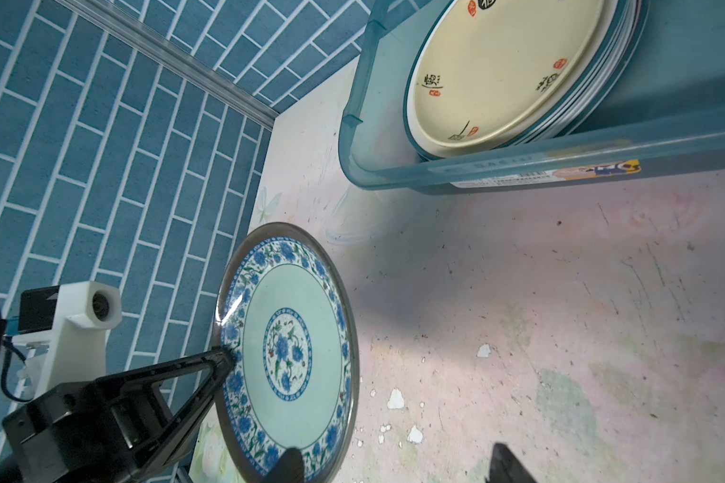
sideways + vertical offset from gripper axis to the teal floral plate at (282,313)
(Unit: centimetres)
Left by 7.8 cm and down by 4.3 cm

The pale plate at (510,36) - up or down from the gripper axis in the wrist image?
Up

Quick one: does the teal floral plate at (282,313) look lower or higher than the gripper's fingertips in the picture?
Higher

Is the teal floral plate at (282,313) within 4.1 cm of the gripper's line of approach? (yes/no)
No

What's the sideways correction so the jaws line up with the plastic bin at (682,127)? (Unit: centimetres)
Right by 11.8 cm

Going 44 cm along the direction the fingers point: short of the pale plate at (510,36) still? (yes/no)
No

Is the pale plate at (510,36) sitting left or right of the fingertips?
Right

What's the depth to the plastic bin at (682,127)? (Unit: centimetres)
12.9 cm

